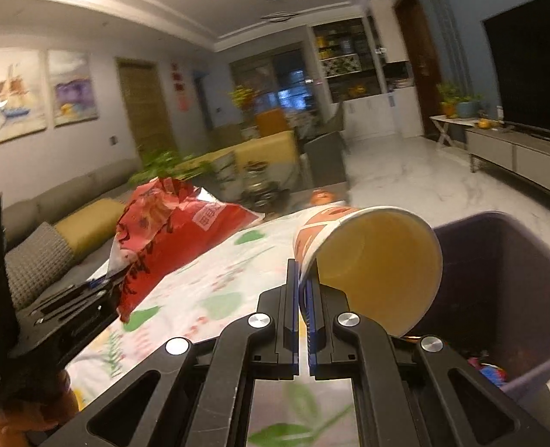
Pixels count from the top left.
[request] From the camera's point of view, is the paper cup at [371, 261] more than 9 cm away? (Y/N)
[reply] Y
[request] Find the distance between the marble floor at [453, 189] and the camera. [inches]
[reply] 65.6 in
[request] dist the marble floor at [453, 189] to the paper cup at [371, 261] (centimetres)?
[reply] 200.1 cm
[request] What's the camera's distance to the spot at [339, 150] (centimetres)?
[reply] 217.8 cm
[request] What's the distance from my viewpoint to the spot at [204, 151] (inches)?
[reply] 172.2 in
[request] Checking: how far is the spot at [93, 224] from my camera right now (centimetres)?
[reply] 151.1 cm
